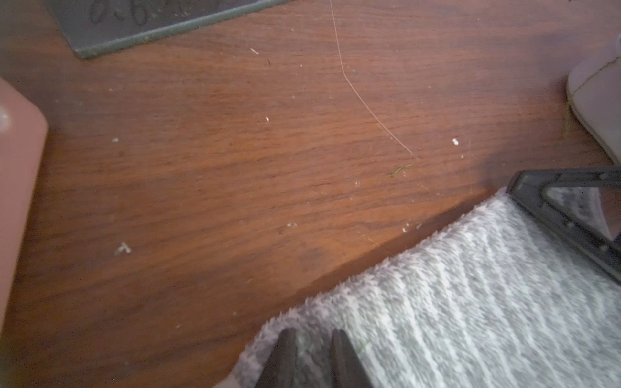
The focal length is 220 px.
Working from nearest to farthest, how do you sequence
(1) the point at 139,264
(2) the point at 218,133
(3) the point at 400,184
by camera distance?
(1) the point at 139,264 → (2) the point at 218,133 → (3) the point at 400,184

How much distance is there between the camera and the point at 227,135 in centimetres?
12.5

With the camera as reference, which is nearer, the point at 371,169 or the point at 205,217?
the point at 205,217

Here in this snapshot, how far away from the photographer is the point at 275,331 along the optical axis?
3.70 inches

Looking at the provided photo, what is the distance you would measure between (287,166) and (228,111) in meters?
0.05

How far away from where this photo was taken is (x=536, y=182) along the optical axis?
0.433 ft

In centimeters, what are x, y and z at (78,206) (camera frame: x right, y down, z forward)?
(-10.2, 0.1, 9.5)

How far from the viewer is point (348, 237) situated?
128mm

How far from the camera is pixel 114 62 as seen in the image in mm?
117

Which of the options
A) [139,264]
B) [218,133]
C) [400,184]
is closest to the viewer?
[139,264]

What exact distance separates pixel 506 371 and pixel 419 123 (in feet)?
0.48

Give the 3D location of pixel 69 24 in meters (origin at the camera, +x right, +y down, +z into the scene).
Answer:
(-0.126, -0.088, 0.114)

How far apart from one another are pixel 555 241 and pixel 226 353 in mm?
200

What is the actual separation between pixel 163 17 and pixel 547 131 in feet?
1.01

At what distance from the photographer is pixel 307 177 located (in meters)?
0.13

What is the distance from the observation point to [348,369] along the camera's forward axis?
2.68 inches

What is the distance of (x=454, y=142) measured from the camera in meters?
0.17

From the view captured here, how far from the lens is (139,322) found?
9.0 cm

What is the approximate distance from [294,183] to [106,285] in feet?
0.31

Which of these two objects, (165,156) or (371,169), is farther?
(371,169)

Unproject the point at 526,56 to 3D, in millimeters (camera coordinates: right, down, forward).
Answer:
(215, -136, 216)

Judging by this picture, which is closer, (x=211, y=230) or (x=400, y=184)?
(x=211, y=230)

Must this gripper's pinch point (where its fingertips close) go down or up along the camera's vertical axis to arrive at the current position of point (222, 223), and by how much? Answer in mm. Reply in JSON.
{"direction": "up", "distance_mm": 41}

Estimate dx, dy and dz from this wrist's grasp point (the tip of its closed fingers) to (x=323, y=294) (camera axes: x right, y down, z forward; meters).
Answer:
(0.006, -0.009, 0.009)

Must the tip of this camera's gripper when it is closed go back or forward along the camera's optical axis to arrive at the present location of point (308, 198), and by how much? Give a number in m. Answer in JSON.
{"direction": "forward", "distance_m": 0.034}

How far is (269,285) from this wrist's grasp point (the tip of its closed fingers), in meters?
0.03

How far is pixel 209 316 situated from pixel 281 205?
60 millimetres
